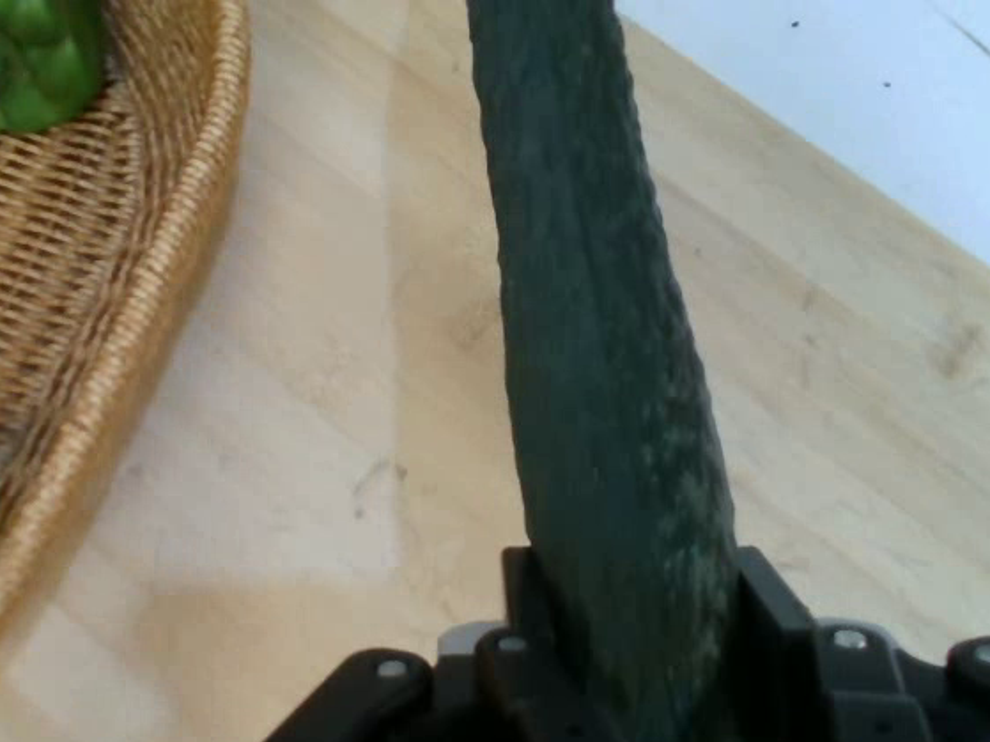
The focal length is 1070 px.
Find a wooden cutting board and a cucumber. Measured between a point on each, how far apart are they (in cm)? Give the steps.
Wooden cutting board: at (316, 445), depth ≈ 34.9 cm
Cucumber: at (606, 372), depth ≈ 16.3 cm
Gap in the image plane ≈ 6.7 cm
Depth gap = 34.9 − 16.3 = 18.6 cm
Straight-line distance = √(gap in the image plane² + depth gap²) = √(6.7² + 18.6²) = 19.8 cm
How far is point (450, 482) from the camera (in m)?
0.34
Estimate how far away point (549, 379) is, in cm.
16.9
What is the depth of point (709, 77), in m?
0.38
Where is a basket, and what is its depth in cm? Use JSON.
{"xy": [137, 317], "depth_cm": 27.7}
